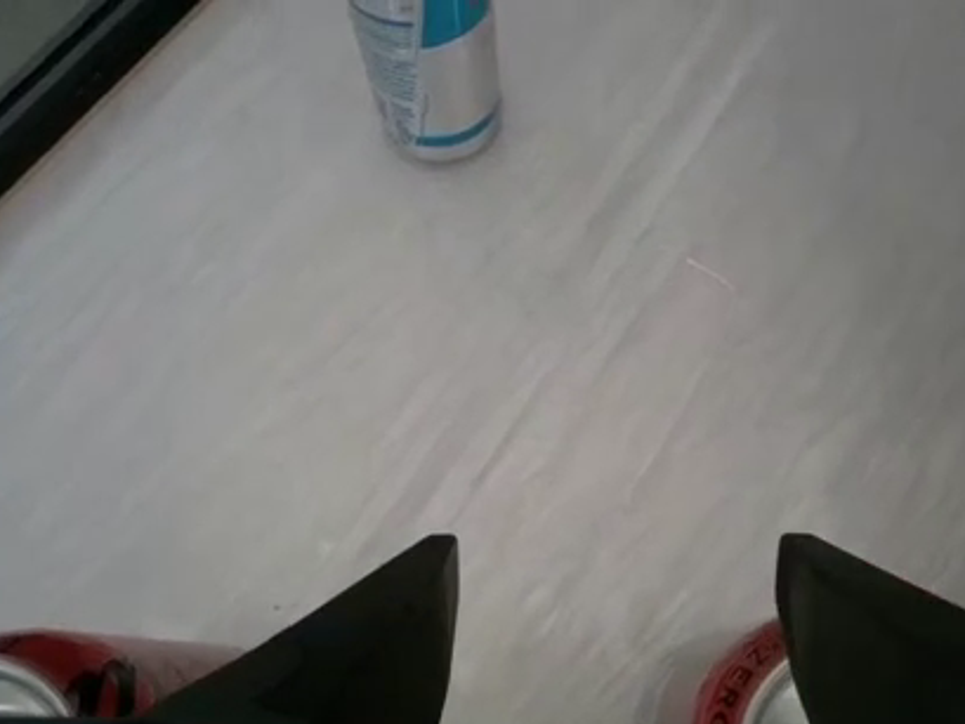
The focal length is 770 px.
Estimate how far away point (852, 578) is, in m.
0.088
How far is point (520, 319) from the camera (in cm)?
30.6
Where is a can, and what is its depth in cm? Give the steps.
Position in the image: (449, 130)
Edge pixels: (372, 83), (496, 71)
Apparent span = sqrt((496 - 372)**2 + (83 - 71)**2) = 125 px
True span ~ 4.8 cm
Depth = focal length * true span / apparent span = 770 * 4.8 / 125 = 29.6 cm
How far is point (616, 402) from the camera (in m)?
0.295
